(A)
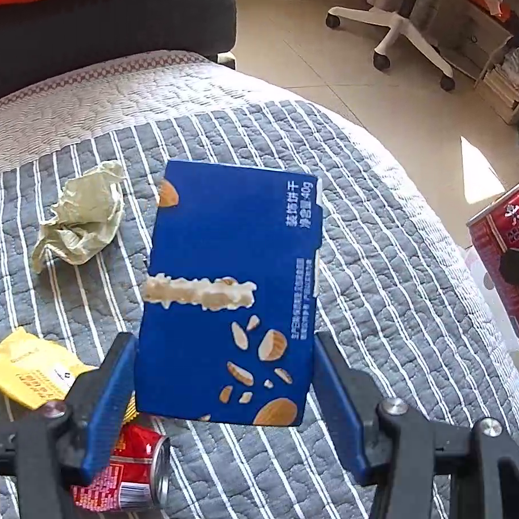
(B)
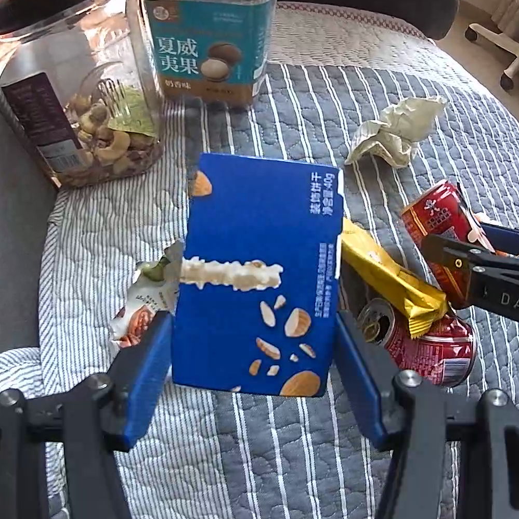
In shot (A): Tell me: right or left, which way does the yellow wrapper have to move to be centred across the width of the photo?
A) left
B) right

B

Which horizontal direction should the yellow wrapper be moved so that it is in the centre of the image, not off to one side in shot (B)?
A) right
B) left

B

